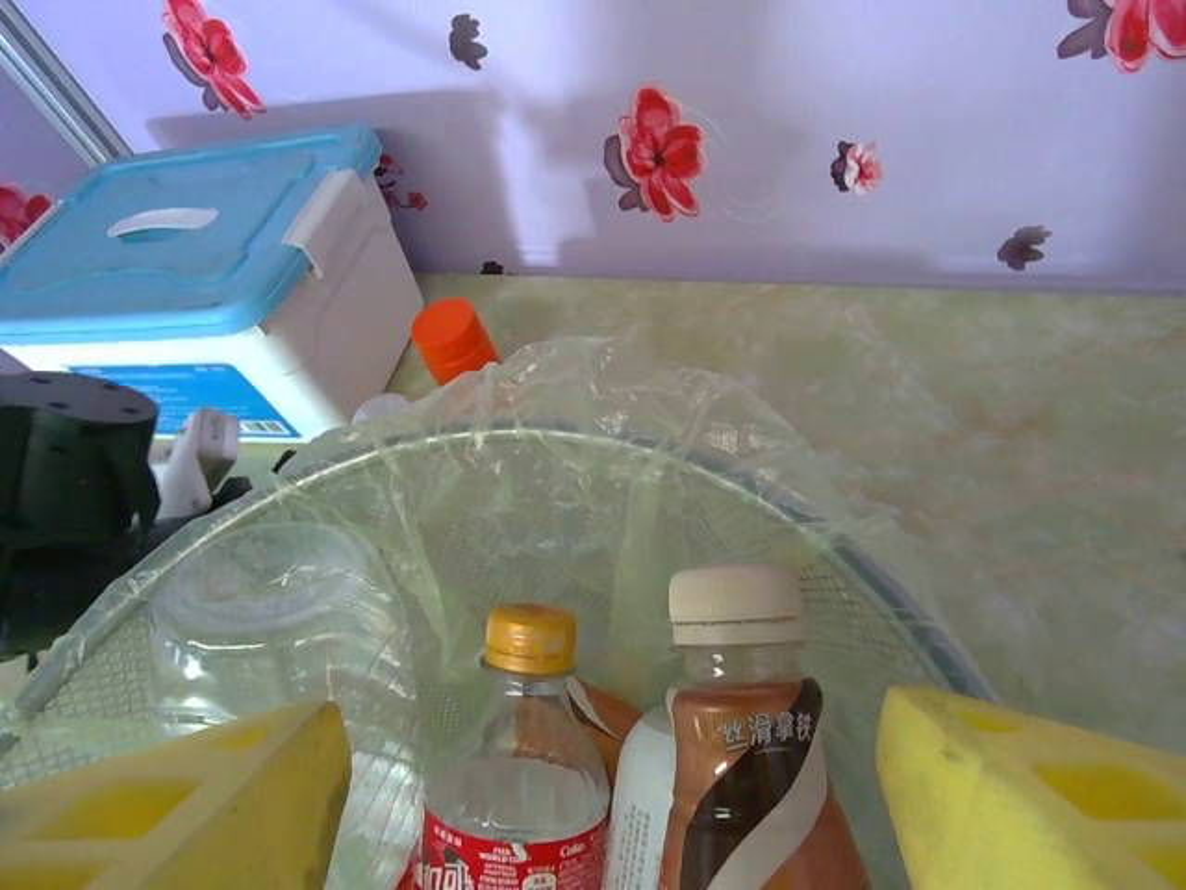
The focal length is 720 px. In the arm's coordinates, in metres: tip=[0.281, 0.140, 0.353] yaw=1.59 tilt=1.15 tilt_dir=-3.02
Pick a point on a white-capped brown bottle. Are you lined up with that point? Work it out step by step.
White-capped brown bottle: at (753, 740)
Going straight down, the gripper lands at: (702, 857)
Error right in the picture: about 0.014 m
Error up in the picture: about 0.020 m
Picture right, in the arm's axes = (cos(yaw), sin(yaw)) = (cos(1.59), sin(1.59)) = (-0.019, 1.000)
Picture up, in the arm's axes = (-sin(yaw), cos(yaw)) = (-1.000, -0.019)
Move = error right * picture right + error up * picture up = 0.014 * (-0.019, 1.000) + 0.020 * (-1.000, -0.019) = (-0.020, 0.014) m
New position = tip + move = (0.281, 0.140) + (-0.020, 0.014) = (0.261, 0.154) m
Length of the move = sqrt((-0.020)^2 + 0.014^2) = 0.024 m
Lined up (within 0.02 m)? 0.024 >= 0.02, so no
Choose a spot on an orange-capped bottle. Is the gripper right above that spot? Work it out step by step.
Orange-capped bottle: at (529, 740)
Going straight down, the gripper lands at: (702, 857)
Error right in the picture: about -0.058 m
Error up in the picture: about 0.046 m
Picture right, in the arm's axes = (cos(yaw), sin(yaw)) = (cos(1.59), sin(1.59)) = (-0.019, 1.000)
Picture up, in the arm's axes = (-sin(yaw), cos(yaw)) = (-1.000, -0.019)
Move = error right * picture right + error up * picture up = -0.058 * (-0.019, 1.000) + 0.046 * (-1.000, -0.019) = (-0.045, -0.059) m
New position = tip + move = (0.281, 0.140) + (-0.045, -0.059) = (0.236, 0.081) m
Length of the move = sqrt((-0.045)^2 + (-0.059)^2) = 0.074 m
Lined up (within 0.02 m)? 0.074 >= 0.02, so no
